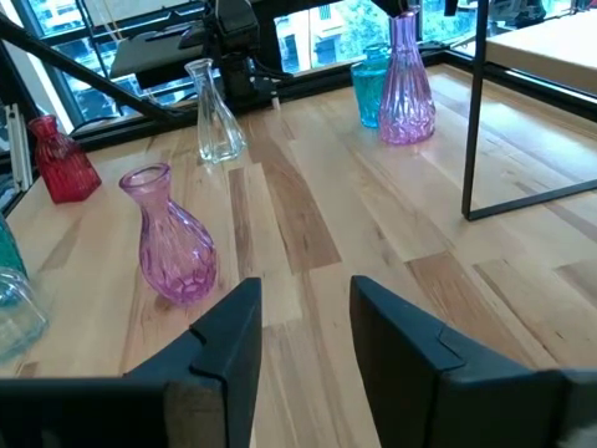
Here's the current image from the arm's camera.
### At what distance from the camera does point [570, 34] appear?
250 millimeters.

### Is the distance from the camera to point [542, 320] smaller than the distance from the camera to point [246, 169]? Write 1 for yes and 0 for no.
1

### Work out which of point [56, 92] and point [256, 310] is closer to the camera.
Point [256, 310].

### Depth to point [95, 60], please.
3175 millimeters.

